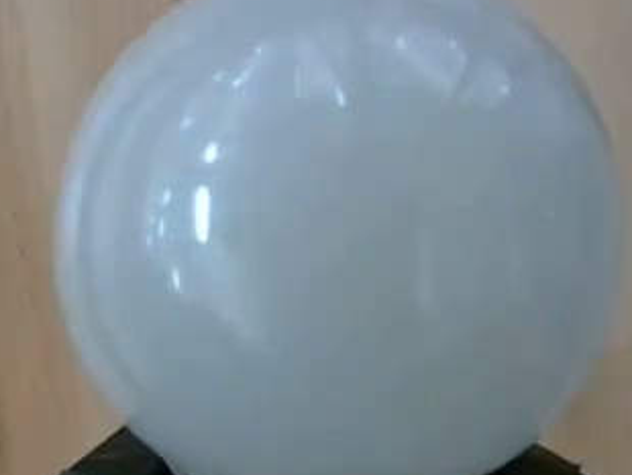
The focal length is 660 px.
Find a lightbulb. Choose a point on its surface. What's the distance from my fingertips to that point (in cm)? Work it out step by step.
Where the fingertips would meet: at (310, 422), depth ≈ 11.0 cm
Lightbulb: at (341, 223), depth ≈ 5.7 cm
Forward = object depth - fingertip depth = 5.7 - 11.0 = -5.3 cm
Right of the fingertips ≈ -0.2 cm
Down from the fingertips ≈ -2.6 cm
Straight-line distance = √(forward² + right² + down²) = √((-5.3)² + (-0.2)² + (-2.6)²) = 5.9 cm
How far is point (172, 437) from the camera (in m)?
0.063
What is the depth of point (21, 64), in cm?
19.1
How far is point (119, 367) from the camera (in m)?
0.063
